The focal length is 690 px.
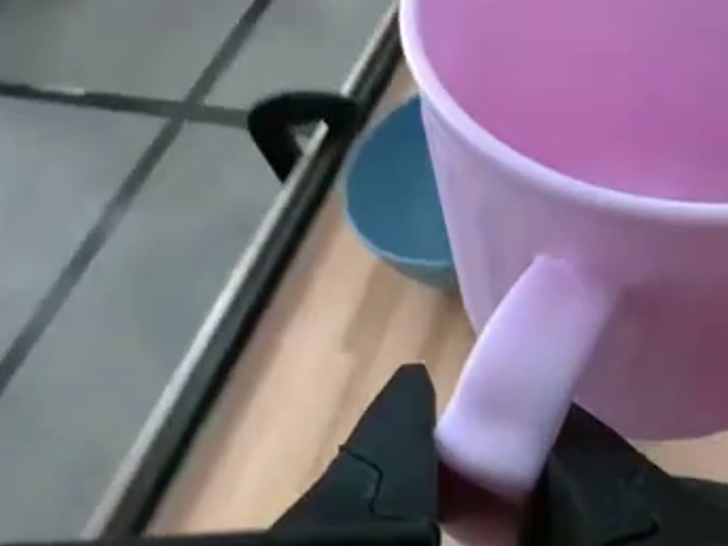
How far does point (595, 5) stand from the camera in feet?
0.429

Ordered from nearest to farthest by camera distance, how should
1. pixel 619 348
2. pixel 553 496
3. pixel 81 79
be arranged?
pixel 553 496
pixel 619 348
pixel 81 79

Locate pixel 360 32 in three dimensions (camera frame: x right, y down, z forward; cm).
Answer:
(-0.5, -72.5, 209.5)

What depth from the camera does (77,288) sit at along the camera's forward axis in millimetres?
1902

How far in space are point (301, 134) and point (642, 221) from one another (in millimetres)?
550

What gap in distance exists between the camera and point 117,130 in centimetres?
225.6

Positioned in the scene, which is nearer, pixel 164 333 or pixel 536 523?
pixel 536 523

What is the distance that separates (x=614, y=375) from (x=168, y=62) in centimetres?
248.3

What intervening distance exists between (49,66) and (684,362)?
9.528ft

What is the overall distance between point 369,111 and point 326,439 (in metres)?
0.280

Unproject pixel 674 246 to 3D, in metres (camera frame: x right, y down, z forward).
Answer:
(0.036, -0.003, 0.076)

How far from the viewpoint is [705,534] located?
5.6cm

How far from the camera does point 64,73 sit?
257.2 centimetres

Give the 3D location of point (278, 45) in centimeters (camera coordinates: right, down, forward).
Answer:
(-26.5, -71.7, 221.4)

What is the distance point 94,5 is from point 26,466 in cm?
190.8

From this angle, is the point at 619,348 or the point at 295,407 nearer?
the point at 619,348

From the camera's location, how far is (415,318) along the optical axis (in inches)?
17.94

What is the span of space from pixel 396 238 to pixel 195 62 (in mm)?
2072

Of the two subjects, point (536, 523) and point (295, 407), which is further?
point (295, 407)

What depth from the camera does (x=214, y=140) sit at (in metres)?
2.050

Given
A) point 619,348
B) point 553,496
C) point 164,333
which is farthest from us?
point 164,333

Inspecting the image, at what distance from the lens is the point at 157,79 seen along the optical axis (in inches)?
92.38

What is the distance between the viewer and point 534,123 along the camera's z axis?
142mm
